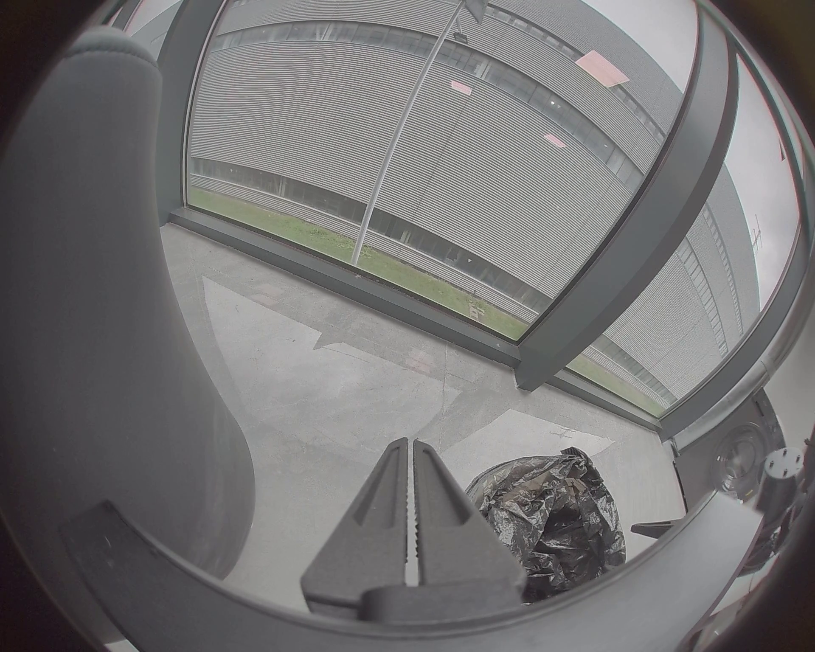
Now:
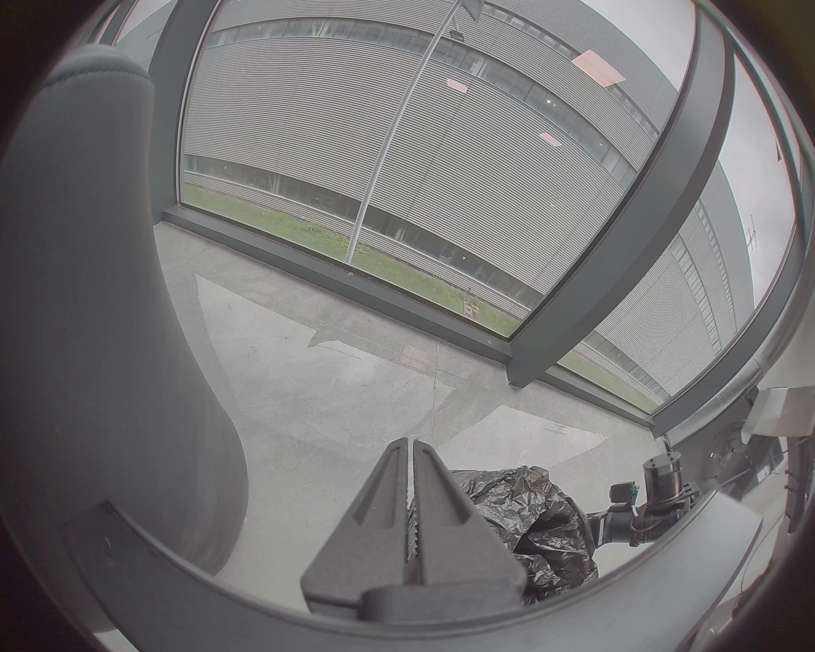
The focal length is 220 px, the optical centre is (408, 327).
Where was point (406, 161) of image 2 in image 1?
[414, 163]
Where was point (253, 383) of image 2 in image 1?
[260, 387]
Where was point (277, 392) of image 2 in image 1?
[285, 395]
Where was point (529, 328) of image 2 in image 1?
[538, 332]
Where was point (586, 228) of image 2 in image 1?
[595, 230]
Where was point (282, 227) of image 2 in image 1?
[289, 229]
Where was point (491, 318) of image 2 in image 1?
[497, 320]
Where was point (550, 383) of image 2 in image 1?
[559, 386]
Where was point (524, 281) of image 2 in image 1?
[530, 284]
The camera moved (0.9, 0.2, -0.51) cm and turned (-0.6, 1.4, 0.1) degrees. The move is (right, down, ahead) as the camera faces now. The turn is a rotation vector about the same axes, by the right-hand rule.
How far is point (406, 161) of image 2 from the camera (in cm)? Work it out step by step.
In image 1: (414, 163)
Lens distortion: too large to triangulate
Depth by eye ≈ 46.1 cm
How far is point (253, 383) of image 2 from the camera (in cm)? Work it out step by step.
In image 1: (260, 387)
Lens distortion: too large to triangulate
Depth by eye ≈ 36.8 cm
